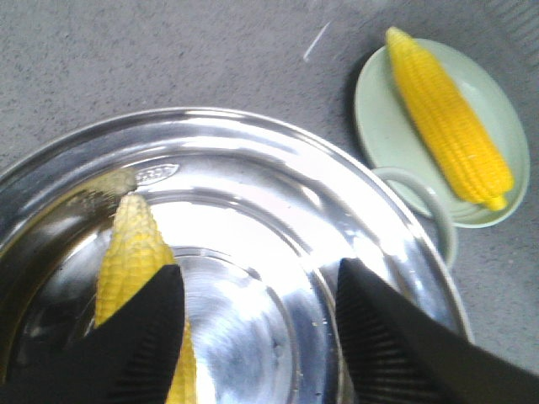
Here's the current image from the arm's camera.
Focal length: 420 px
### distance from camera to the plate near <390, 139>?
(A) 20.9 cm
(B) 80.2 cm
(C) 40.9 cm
(C) 40.9 cm

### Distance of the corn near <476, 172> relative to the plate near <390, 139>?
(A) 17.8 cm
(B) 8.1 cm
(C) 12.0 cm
(B) 8.1 cm

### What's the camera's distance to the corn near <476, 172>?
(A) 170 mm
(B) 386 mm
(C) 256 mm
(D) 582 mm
(B) 386 mm

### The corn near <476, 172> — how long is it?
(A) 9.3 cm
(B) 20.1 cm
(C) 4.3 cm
(B) 20.1 cm

